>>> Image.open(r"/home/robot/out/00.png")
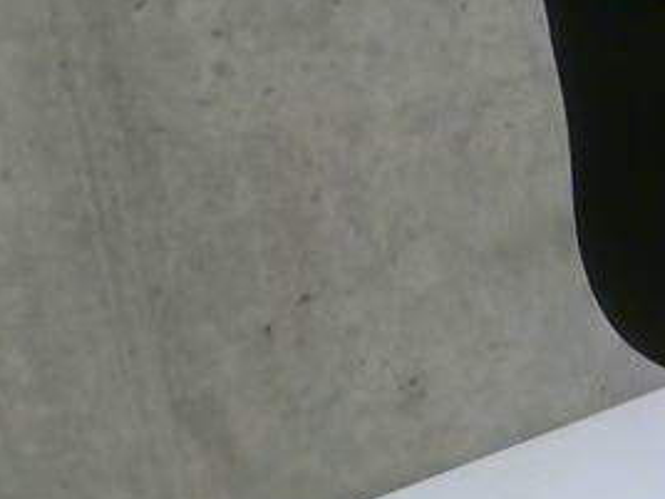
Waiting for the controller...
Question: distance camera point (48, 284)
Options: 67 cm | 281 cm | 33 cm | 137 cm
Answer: 67 cm

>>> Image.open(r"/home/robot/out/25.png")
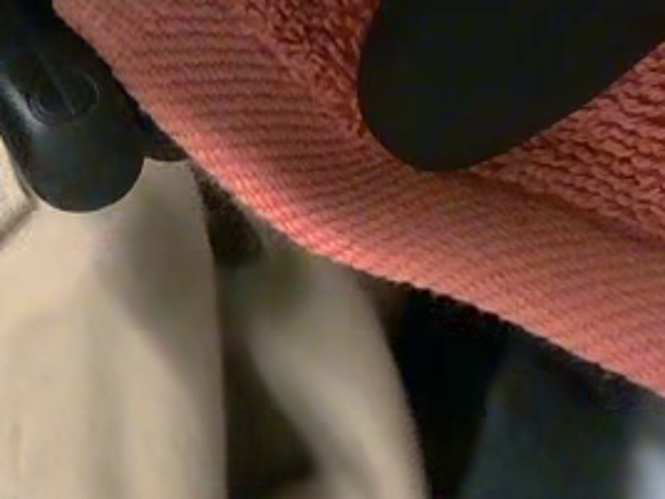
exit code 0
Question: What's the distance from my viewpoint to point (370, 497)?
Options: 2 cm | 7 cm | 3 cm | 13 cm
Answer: 13 cm

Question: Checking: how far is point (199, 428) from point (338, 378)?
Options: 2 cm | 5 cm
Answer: 2 cm

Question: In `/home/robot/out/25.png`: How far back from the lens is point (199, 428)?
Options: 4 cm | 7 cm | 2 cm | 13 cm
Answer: 13 cm

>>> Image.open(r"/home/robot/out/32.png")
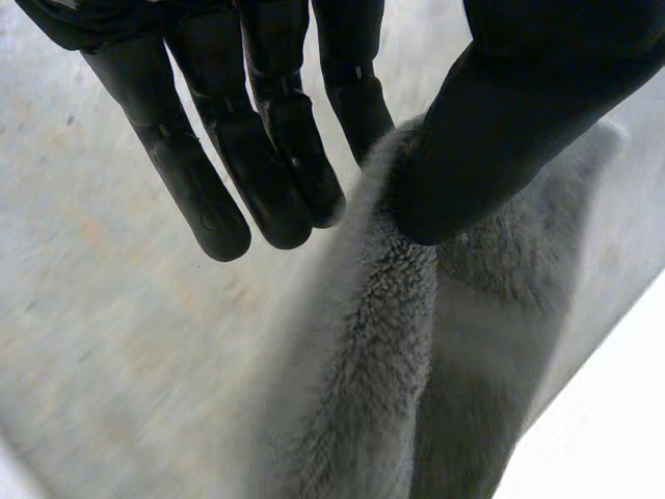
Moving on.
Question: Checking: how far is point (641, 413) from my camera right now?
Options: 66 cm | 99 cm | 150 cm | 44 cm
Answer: 44 cm

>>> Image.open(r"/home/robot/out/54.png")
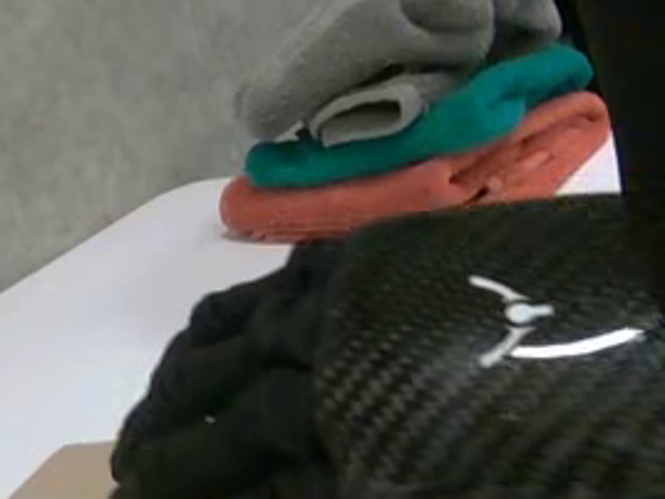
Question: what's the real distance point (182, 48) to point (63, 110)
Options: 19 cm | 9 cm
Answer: 19 cm

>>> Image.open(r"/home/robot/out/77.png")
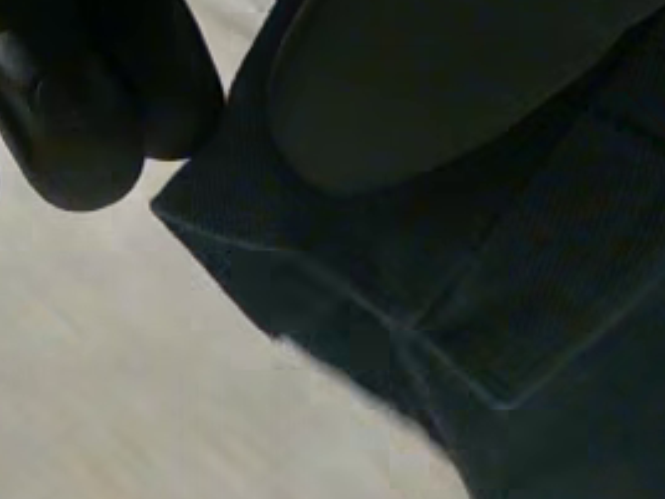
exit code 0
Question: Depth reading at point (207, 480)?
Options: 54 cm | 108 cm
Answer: 54 cm

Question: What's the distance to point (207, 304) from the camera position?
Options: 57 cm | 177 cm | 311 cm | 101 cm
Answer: 57 cm

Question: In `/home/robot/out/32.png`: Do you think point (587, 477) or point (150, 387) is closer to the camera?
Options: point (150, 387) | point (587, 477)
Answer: point (587, 477)

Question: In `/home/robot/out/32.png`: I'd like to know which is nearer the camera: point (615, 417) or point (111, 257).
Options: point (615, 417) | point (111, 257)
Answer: point (615, 417)

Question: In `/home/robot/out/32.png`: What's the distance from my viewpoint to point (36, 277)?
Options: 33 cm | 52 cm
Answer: 52 cm

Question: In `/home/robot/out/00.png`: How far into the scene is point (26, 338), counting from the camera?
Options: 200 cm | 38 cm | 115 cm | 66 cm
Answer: 66 cm

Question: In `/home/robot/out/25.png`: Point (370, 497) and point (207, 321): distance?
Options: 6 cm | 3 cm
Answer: 3 cm

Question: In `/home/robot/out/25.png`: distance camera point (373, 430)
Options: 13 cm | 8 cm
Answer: 13 cm

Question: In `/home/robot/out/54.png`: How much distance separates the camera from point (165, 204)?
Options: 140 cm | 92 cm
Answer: 92 cm

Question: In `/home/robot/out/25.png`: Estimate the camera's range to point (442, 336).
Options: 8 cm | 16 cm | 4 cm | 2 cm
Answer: 16 cm

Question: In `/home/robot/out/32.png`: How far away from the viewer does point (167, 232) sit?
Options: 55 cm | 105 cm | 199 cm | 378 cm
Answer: 55 cm

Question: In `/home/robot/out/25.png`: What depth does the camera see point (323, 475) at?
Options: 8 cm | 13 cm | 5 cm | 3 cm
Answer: 13 cm

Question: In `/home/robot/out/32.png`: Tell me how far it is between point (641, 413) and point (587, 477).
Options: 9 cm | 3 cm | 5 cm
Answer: 9 cm

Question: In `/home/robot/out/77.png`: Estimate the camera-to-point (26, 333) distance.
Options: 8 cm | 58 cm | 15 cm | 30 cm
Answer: 58 cm

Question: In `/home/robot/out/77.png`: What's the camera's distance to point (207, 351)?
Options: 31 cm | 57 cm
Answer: 57 cm

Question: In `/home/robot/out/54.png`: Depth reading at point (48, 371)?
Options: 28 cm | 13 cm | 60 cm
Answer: 60 cm

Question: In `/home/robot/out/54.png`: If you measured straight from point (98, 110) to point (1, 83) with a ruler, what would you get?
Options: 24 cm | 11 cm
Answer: 11 cm

